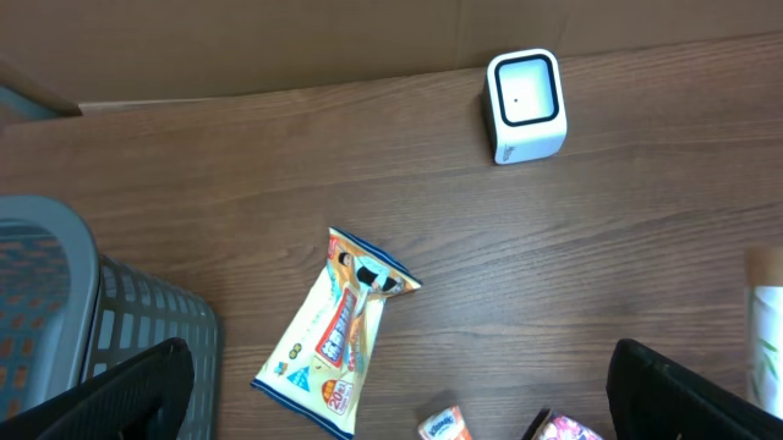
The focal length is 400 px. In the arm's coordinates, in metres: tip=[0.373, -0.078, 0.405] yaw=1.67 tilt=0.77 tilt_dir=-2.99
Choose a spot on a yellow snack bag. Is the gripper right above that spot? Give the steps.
Yellow snack bag: pixel (311, 377)
Going straight down, the gripper lands at: (408, 352)
Gap right in the picture: about -0.112 m
Gap up in the picture: about -0.029 m
Picture right, in the arm's axes = (cos(yaw), sin(yaw)) = (cos(1.67), sin(1.67)) = (-0.099, 0.995)
Picture up, in the arm's axes = (-sin(yaw), cos(yaw)) = (-0.995, -0.099)
Move = gap right * picture right + gap up * picture up = -0.112 * (-0.099, 0.995) + (-0.029) * (-0.995, -0.099) = (0.040, -0.109) m
Target = tip + move = (0.373, -0.078) + (0.040, -0.109) = (0.413, -0.187) m
Length of the move = sqrt(0.040^2 + (-0.109)^2) = 0.116 m
Lined up (within 0.02 m)? 0.116 >= 0.02, so no
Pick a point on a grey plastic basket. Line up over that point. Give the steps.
Grey plastic basket: pixel (88, 311)
Going straight down, the gripper lands at: (408, 352)
Gap right in the picture: about -0.199 m
Gap up in the picture: about 0.023 m
Picture right, in the arm's axes = (cos(yaw), sin(yaw)) = (cos(1.67), sin(1.67)) = (-0.099, 0.995)
Picture up, in the arm's axes = (-sin(yaw), cos(yaw)) = (-0.995, -0.099)
Move = gap right * picture right + gap up * picture up = -0.199 * (-0.099, 0.995) + 0.023 * (-0.995, -0.099) = (-0.003, -0.200) m
Target = tip + move = (0.373, -0.078) + (-0.003, -0.200) = (0.370, -0.278) m
Length of the move = sqrt((-0.003)^2 + (-0.200)^2) = 0.200 m
Lined up already (within 0.02 m)? 0.200 >= 0.02, so no
